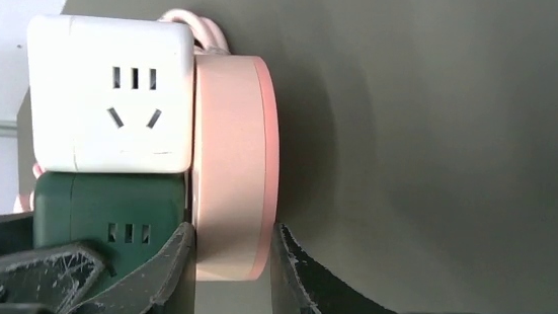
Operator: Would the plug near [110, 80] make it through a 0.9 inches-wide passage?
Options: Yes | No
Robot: No
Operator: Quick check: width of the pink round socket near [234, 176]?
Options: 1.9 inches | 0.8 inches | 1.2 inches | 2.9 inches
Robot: 1.2 inches
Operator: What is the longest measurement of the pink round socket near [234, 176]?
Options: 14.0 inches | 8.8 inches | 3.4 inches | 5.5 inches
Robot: 3.4 inches
